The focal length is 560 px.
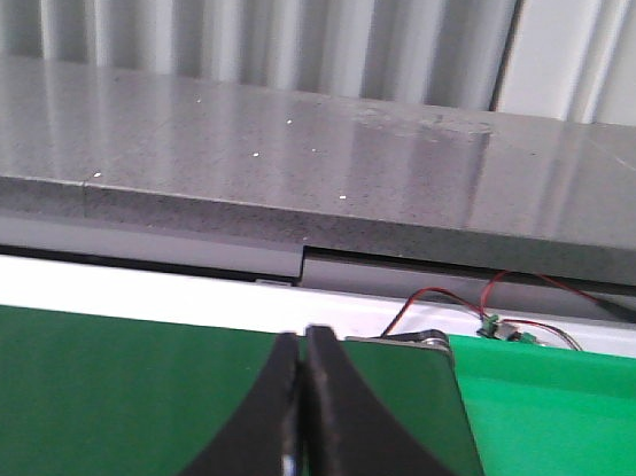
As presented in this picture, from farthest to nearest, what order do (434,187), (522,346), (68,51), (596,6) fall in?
(68,51)
(596,6)
(434,187)
(522,346)

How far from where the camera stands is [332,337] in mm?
107

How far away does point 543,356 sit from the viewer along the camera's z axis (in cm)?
48.5

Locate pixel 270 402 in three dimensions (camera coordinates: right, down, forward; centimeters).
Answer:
(-0.7, 2.4, 8.5)

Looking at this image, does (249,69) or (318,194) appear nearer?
(318,194)

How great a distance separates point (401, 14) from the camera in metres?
1.013

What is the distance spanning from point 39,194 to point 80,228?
53mm

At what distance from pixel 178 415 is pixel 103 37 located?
0.921 m

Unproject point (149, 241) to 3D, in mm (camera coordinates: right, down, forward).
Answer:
(-177, 4, 589)

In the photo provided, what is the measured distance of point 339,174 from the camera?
0.665 metres

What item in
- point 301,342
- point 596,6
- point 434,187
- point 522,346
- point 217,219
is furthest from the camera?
point 596,6

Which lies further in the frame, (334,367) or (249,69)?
(249,69)

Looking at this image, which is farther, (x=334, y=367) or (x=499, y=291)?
(x=499, y=291)

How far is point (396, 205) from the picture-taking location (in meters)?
0.594

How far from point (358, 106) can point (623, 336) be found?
1.941ft

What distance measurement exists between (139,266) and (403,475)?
573mm

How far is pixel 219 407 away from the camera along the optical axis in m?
0.340

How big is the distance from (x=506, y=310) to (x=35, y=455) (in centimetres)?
46.7

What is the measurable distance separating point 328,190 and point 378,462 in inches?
21.47

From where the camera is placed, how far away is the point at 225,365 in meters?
0.373

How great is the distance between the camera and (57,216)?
57.0 centimetres

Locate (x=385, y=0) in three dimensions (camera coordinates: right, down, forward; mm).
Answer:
(119, -422, 1000)

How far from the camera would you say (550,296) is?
0.602 meters
